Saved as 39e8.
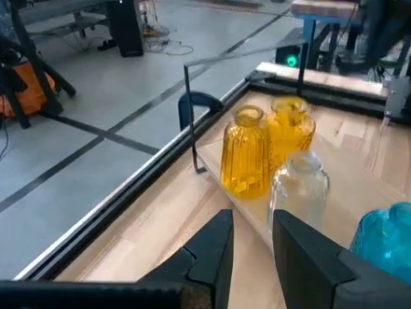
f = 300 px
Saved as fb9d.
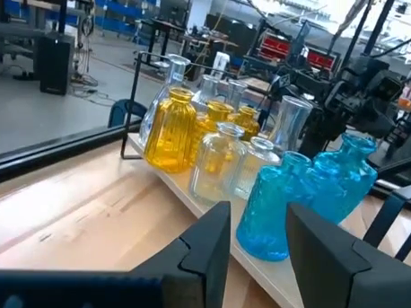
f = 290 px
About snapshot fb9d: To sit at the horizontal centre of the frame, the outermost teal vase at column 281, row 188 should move left.
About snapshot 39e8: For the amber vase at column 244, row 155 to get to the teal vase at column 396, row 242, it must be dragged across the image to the right.
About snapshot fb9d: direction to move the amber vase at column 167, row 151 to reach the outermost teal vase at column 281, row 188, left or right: right
